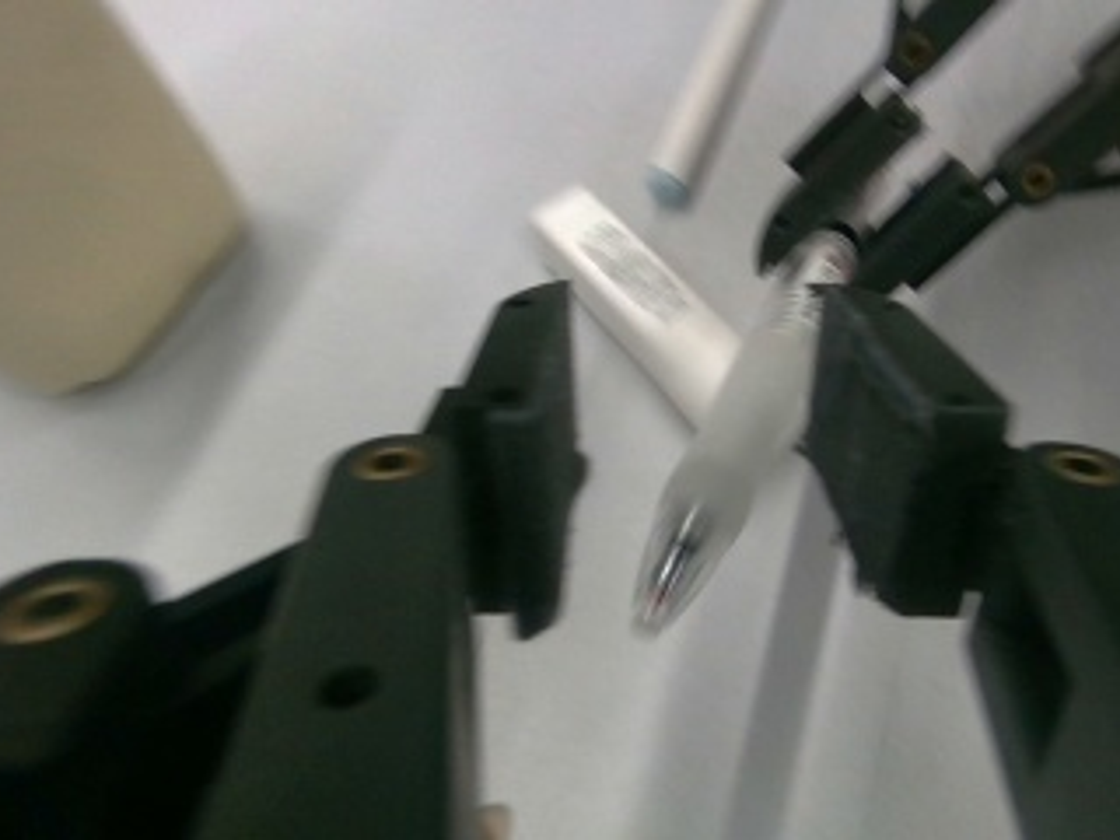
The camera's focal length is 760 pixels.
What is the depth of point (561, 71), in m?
0.26
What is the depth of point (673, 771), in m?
0.16
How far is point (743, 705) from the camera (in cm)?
16.7
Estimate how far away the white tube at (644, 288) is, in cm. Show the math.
True span ≈ 2.2 cm
Endpoints: (607, 326), (667, 267)
Span in the image = √((667 − 607)² + (326 − 267)²) = 84 px
Depth = focal length × true span / span in the image = 760 × 2.2 / 84 = 19.9 cm
